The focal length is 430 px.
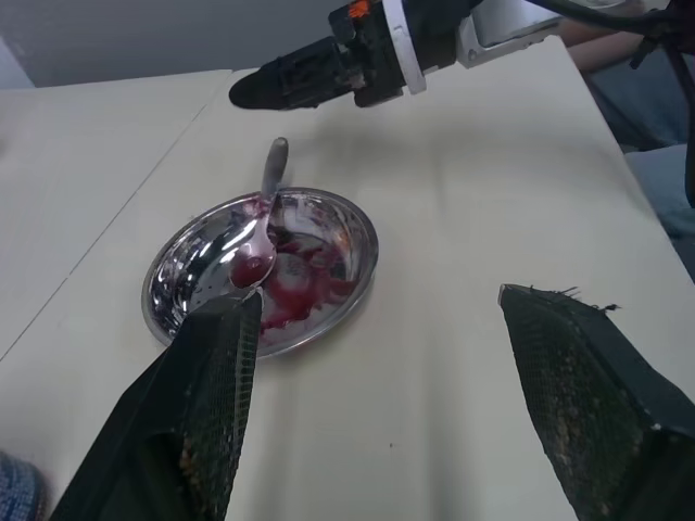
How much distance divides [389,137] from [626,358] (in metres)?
0.33

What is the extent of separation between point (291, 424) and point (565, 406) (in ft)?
0.49

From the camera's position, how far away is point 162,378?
64 mm

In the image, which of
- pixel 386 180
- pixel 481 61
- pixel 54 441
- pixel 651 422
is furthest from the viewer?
pixel 386 180

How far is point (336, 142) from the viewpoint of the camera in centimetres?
38.0

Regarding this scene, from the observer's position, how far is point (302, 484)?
0.18 metres

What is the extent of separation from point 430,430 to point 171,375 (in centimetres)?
15.1

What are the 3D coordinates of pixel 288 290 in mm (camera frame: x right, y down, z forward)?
(-33, 16, 254)

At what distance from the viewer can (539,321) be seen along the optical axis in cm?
8.3

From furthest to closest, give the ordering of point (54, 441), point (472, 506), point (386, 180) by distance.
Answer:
point (386, 180), point (54, 441), point (472, 506)

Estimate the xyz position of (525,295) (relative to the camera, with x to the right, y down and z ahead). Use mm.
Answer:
(38, 7, 89)

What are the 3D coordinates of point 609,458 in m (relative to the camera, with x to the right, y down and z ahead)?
(0.040, 0.029, 0.064)

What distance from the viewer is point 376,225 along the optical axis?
0.29 m

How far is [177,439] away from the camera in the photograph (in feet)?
0.19

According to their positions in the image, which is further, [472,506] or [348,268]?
[348,268]

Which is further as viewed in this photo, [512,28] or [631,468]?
[512,28]

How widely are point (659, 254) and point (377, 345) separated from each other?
0.17m

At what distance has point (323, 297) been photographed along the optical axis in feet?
0.80

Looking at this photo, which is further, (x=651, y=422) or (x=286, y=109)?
(x=286, y=109)

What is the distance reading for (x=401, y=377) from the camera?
0.21 metres

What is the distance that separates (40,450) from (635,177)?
0.39 meters

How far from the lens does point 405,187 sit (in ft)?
1.04

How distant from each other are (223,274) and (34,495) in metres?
0.14
